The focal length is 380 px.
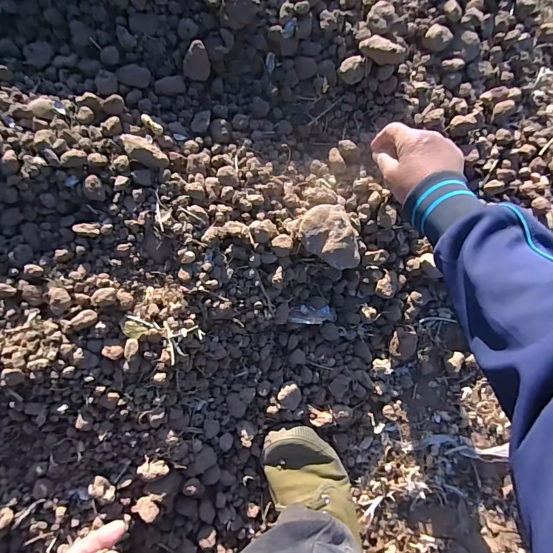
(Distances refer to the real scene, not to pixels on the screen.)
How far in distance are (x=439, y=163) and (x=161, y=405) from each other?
15.29 inches

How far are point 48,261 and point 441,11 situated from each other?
543 millimetres

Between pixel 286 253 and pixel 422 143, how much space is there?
0.181m

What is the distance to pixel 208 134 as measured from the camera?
0.443 m

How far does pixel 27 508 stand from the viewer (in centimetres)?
39.5

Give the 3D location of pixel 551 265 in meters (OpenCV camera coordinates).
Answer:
(0.205, -0.008, 0.281)

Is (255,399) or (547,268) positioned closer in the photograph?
(547,268)

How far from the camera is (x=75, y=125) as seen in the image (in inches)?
15.37

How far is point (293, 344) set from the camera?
18.85 inches

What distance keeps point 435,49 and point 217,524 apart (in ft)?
2.146

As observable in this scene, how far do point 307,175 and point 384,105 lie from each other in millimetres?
127

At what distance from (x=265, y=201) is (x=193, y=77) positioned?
0.527ft

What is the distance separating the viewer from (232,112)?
45.0 cm

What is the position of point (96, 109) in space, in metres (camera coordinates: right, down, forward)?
(-0.189, -0.175, 0.396)

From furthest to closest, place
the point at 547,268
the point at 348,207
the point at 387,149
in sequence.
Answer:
the point at 348,207
the point at 387,149
the point at 547,268

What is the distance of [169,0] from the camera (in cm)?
39.9

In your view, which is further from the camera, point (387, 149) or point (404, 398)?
point (404, 398)

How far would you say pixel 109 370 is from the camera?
40.7cm

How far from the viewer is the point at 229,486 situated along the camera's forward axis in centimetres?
48.0

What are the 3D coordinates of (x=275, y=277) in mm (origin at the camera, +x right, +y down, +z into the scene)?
(-1, 1, 431)

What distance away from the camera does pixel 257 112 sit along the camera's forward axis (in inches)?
17.81

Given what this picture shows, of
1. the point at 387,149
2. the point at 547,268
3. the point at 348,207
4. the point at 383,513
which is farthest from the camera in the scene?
the point at 383,513

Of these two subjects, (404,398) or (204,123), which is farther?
(404,398)
